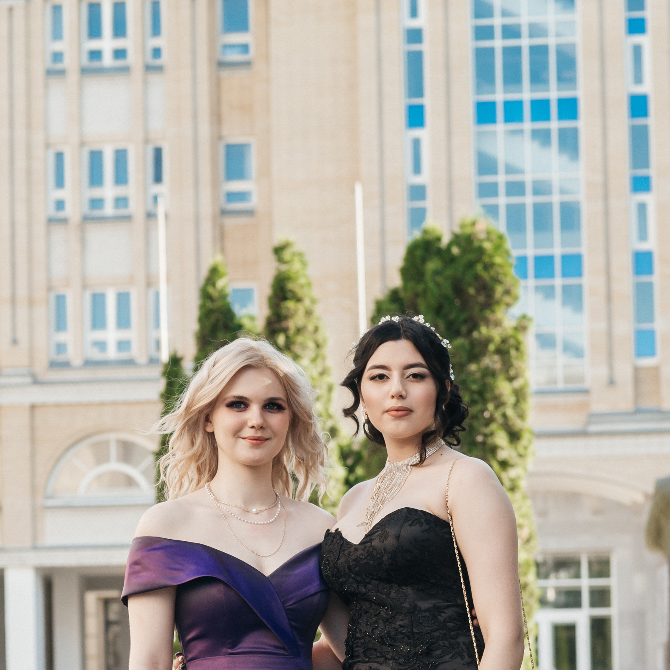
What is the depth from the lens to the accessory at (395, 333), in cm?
397.0
